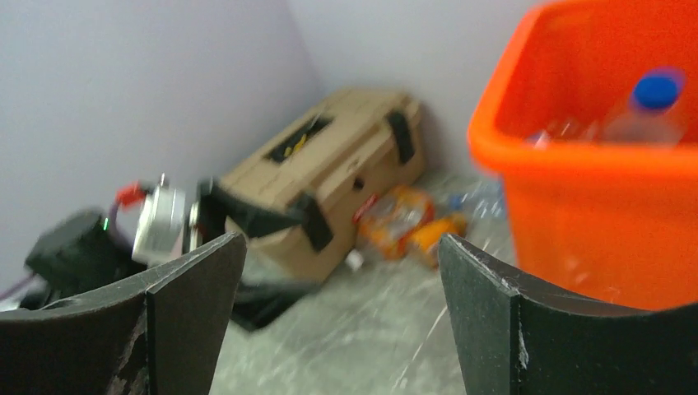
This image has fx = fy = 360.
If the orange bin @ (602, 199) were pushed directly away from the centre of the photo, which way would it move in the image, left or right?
Right
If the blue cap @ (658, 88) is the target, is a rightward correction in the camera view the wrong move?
No
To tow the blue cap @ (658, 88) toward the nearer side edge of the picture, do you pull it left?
No
